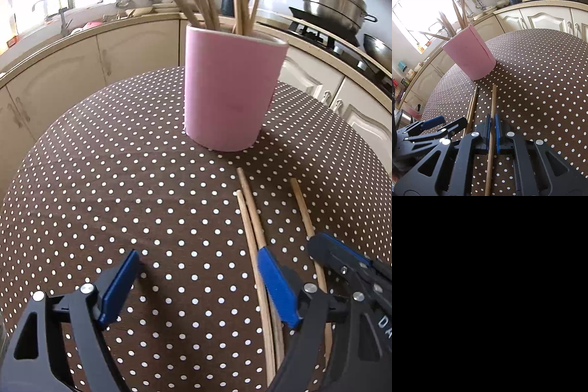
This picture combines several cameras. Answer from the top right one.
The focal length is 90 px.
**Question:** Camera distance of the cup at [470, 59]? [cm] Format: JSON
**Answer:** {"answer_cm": 16.8}

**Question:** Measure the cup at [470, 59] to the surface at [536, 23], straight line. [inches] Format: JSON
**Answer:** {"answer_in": 24.7}

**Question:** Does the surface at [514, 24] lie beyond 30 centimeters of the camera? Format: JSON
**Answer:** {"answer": true}

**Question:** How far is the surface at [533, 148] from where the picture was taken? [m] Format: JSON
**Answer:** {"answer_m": 0.064}

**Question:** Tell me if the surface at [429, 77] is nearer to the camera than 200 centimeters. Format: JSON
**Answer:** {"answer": true}

